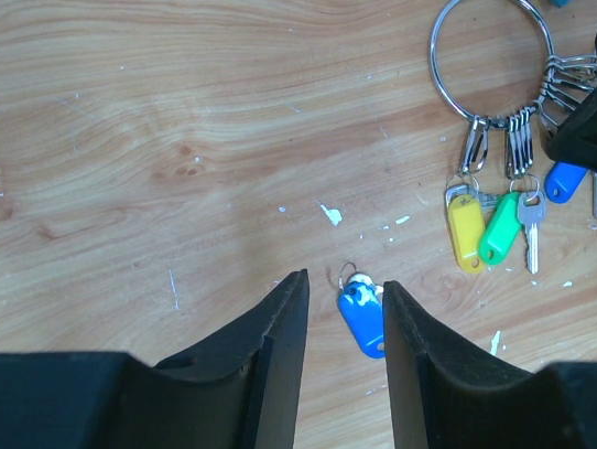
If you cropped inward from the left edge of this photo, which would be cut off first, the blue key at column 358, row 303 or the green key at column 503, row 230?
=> the blue key
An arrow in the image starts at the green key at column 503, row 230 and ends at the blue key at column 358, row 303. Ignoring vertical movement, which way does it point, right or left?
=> left
